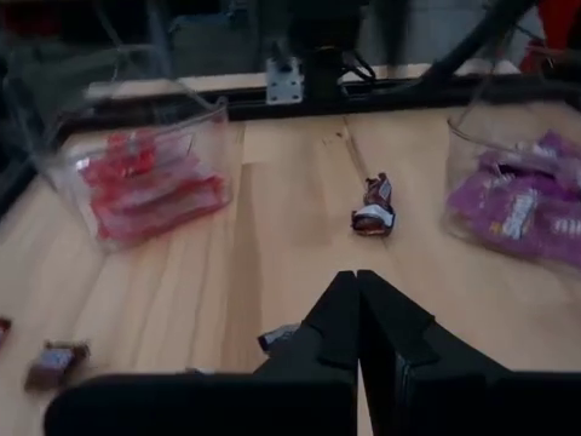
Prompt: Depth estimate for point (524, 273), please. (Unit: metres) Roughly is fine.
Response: Approximately 0.32 metres.

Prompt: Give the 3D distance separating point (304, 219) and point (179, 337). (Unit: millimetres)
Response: About 161 millimetres.

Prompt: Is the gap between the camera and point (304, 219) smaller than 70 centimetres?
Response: Yes

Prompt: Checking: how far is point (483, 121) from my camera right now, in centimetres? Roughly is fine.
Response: Roughly 53 centimetres.

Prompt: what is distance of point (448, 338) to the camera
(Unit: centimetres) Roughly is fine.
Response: The depth is 7 centimetres.

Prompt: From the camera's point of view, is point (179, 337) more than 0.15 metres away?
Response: Yes

